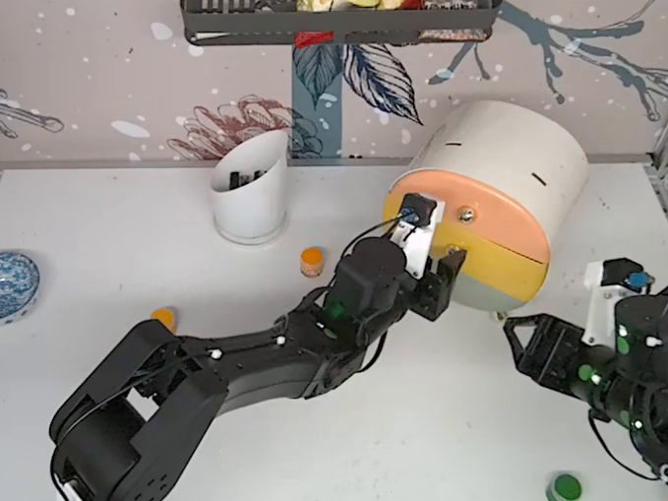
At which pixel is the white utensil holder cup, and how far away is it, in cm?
(250, 184), 99.5 cm
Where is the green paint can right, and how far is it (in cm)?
(564, 491), 84.2 cm
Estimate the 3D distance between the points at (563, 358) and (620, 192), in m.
0.610
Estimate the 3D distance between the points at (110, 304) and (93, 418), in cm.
53.0
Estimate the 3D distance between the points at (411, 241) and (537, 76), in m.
0.541
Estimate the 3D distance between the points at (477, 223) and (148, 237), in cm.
50.8
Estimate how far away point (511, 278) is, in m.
0.906
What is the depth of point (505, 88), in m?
1.188
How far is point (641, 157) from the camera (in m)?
1.260
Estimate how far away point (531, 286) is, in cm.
91.4
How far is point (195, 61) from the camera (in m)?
1.137
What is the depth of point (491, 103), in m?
0.991
